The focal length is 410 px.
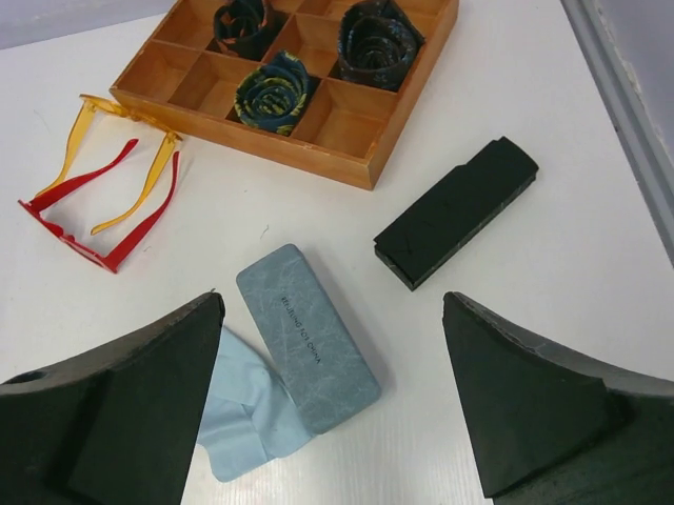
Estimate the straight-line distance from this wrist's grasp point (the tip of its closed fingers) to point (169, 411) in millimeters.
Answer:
66

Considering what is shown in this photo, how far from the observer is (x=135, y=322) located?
0.417 meters

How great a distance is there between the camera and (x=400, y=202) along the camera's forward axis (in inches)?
16.42

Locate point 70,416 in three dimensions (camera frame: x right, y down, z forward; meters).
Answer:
(-0.042, 0.026, 0.064)

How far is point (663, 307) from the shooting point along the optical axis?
34.0 cm

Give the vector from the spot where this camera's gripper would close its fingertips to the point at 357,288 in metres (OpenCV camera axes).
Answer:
(0.021, 0.016, 0.241)

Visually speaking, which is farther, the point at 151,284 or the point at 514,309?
the point at 151,284

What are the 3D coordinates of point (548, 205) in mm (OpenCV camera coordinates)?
(202, -46, 391)

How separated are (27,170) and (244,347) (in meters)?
0.396

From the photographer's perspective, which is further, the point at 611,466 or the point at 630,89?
the point at 630,89

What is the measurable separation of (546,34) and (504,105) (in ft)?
0.379

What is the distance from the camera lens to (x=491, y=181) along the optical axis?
0.372 meters

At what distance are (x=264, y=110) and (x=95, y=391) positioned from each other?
40.7cm

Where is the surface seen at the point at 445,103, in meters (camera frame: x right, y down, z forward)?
(0.121, -0.167, 0.455)

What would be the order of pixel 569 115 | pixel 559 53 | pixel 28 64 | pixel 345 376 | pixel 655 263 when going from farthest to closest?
pixel 28 64, pixel 559 53, pixel 569 115, pixel 655 263, pixel 345 376

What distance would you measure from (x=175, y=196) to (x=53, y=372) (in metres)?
0.421

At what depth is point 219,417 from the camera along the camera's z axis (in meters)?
0.365

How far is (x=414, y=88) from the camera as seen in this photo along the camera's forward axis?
434mm

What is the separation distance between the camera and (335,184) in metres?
0.438

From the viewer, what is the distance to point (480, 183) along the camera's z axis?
14.70 inches

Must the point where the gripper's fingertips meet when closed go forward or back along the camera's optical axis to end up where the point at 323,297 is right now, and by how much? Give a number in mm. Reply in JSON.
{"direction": "forward", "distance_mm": 208}

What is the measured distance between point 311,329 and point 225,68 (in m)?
0.340

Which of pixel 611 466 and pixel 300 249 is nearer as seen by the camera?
pixel 611 466

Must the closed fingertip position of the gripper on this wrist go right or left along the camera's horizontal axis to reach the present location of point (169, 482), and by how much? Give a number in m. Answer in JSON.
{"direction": "left", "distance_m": 0.041}

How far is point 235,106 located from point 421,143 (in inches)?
7.90

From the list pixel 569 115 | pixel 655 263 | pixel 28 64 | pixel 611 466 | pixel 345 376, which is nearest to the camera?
pixel 611 466

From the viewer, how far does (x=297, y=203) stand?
1.435 ft
